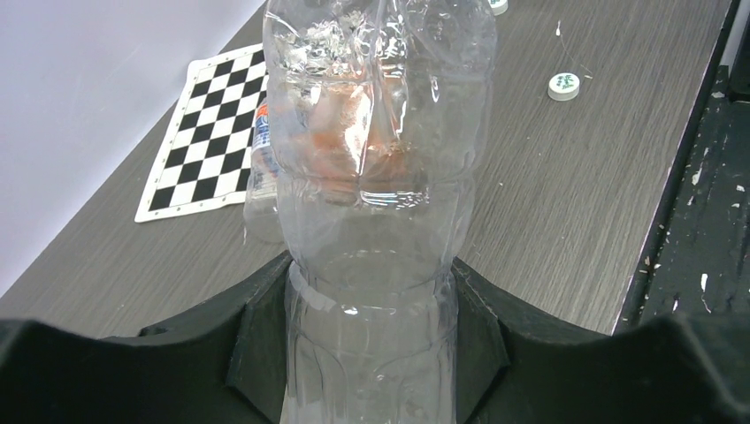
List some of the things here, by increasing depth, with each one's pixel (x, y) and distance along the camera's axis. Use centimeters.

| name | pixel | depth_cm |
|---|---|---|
| white round button | [563, 87] | 39.5 |
| black white checkerboard | [202, 161] | 54.7 |

